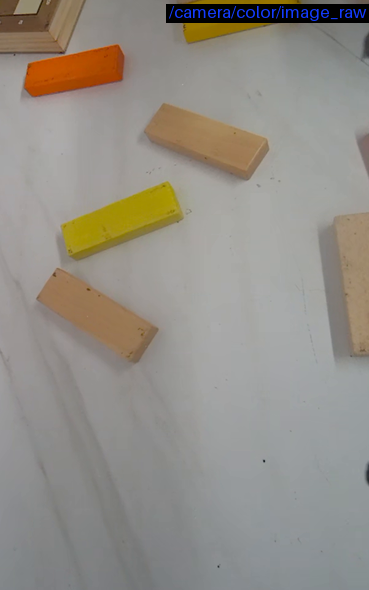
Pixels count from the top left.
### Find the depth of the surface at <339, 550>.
0.249 m

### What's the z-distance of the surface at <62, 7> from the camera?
0.359 m

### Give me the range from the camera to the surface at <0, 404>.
0.319 m

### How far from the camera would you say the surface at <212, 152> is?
0.301 m

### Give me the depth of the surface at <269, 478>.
0.264 m

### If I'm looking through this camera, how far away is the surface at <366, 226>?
0.265 m

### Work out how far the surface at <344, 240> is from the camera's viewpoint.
0.266 m

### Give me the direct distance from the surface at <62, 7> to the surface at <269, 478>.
0.421 m

